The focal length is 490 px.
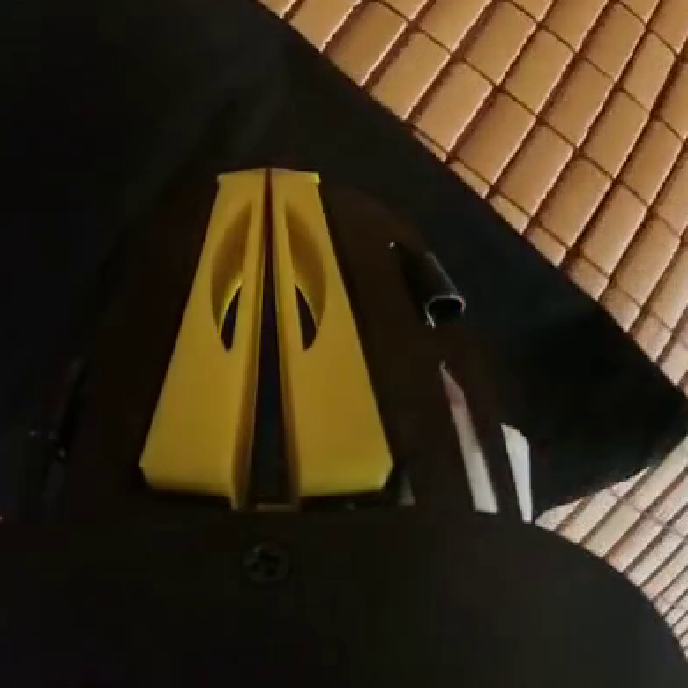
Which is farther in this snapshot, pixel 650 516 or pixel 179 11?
pixel 650 516

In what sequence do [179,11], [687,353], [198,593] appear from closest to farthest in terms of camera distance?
1. [198,593]
2. [179,11]
3. [687,353]

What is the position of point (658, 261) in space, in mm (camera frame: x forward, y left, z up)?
(201, -143, 26)

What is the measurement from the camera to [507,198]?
0.626ft

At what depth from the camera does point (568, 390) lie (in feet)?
0.693

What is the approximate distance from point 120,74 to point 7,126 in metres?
0.060

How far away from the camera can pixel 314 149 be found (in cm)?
17.7

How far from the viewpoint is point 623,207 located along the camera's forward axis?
0.635 feet

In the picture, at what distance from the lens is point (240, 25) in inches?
6.27

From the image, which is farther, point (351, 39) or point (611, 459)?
point (611, 459)

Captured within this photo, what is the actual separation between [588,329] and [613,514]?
4.22 inches

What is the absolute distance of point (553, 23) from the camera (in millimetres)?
170

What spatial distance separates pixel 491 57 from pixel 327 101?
0.236ft

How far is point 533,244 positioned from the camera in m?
0.196

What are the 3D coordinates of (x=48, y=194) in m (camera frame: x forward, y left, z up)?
(0.177, 0.125, 0.056)

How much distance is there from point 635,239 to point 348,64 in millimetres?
146

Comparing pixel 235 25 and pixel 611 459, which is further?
pixel 611 459

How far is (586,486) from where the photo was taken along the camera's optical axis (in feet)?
0.744

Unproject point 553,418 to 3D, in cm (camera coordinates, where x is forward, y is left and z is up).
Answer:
(21.5, -9.1, -3.7)

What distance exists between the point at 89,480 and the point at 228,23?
173 mm

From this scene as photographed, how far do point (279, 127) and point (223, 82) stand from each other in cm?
2.9

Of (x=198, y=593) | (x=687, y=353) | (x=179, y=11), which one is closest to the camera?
(x=198, y=593)

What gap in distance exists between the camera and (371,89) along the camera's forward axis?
0.175 metres
